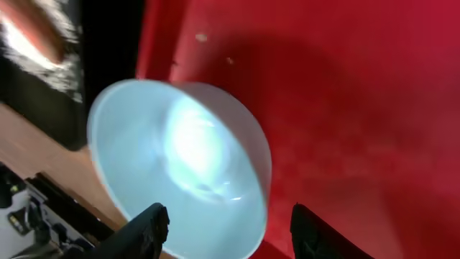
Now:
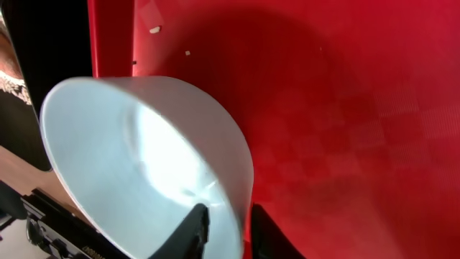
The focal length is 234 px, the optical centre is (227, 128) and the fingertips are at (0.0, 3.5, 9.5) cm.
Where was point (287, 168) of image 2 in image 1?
[304, 167]
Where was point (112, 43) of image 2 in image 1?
[162, 46]
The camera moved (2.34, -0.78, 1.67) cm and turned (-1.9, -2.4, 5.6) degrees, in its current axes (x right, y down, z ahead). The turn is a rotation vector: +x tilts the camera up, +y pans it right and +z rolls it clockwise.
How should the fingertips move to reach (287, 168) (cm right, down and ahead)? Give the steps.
Match in image 1: (304, 167)
Lens distortion: small
Corrected for the turn = (304, 167) rotated by (1.9, 2.4, -5.6) degrees = (318, 151)
Parallax in x = 318 − 287 = 31 px
Pixels from centre = 318 − 227 = 91 px
Depth = (focal length × move right − pixels from centre × move ahead) / parallax = (234 × 2.34 − 91 × 1.67) / 31 = (547.56 − 151.97) / 31 = 395.59 / 31 = 12.8 cm
Right of the camera = (x − centre x) × depth / focal length = (287 − 227) × 12.8 / 234 = 3.3 cm
Down from the camera = (y − centre y) × depth / focal length = (168 − 128) × 12.8 / 234 = 2.2 cm
Offset = (right, down, depth) − fingertips = (3.3, 2.2, 12.8) − (0.0, 3.5, 9.5) = (3.3, -1.3, 3.3) cm
If I closed now, would that point be between the fingertips? no
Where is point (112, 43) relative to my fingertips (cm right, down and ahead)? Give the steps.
Match in image 1: (162, 46)
Lens distortion: small
Corrected for the turn = (162, 46) rotated by (1.9, 2.4, -5.6) degrees = (164, 44)
Parallax in x = 164 − 112 = 52 px
Pixels from centre = 164 − 227 = -63 px
Depth = (focal length × move right − pixels from centre × move ahead) / parallax = (234 × 2.34 − (-63) × 1.67) / 52 = (547.56 − (-105.21)) / 52 = 652.77 / 52 = 12.6 cm
Right of the camera = (x − centre x) × depth / focal length = (112 − 227) × 12.6 / 234 = -6.2 cm
Down from the camera = (y − centre y) × depth / focal length = (43 − 128) × 12.6 / 234 = -4.6 cm
Offset = (right, down, depth) − fingertips = (-6.2, -4.6, 12.6) − (0.0, 3.5, 9.5) = (-6.2, -8.1, 3.1) cm
If I closed now, would that point be between the fingertips? no
